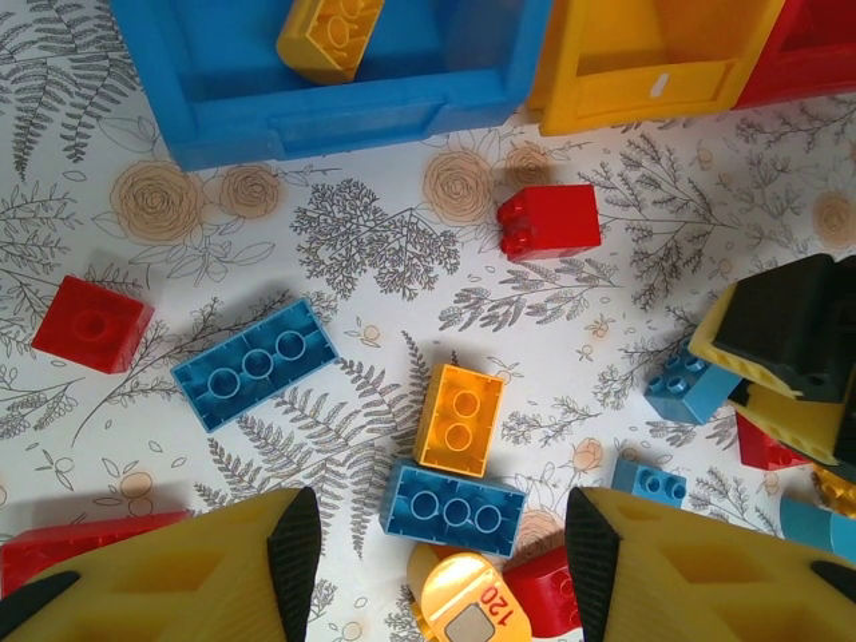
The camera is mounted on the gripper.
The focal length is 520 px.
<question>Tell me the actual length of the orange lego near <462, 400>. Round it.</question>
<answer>0.05 m.</answer>
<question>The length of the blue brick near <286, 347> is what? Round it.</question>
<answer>0.06 m.</answer>
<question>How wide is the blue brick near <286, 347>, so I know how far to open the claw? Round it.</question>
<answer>0.03 m.</answer>
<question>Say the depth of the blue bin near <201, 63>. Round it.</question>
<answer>0.25 m.</answer>
